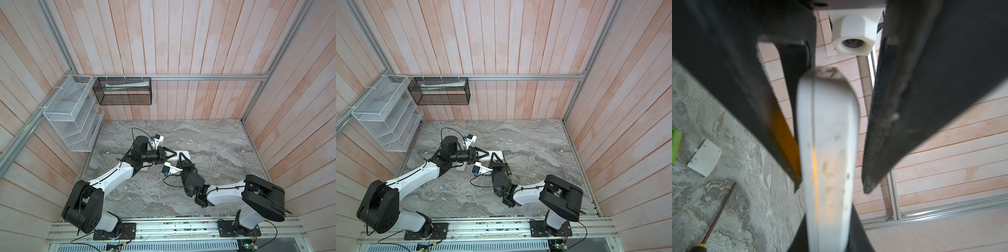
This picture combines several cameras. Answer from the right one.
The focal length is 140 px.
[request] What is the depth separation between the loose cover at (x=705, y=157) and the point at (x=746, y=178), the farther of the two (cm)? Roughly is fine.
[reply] 8 centimetres
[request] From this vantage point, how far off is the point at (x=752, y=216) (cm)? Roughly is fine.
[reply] 28 centimetres
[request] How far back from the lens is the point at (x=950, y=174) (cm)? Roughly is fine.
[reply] 69 centimetres
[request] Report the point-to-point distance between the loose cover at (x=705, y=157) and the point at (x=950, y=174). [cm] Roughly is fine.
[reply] 87 centimetres
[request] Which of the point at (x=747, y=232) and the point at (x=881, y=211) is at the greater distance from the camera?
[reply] the point at (x=881, y=211)
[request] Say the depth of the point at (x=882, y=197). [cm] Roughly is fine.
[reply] 70 centimetres
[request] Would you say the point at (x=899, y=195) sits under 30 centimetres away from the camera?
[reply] no
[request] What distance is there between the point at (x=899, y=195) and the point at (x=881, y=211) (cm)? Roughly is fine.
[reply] 12 centimetres
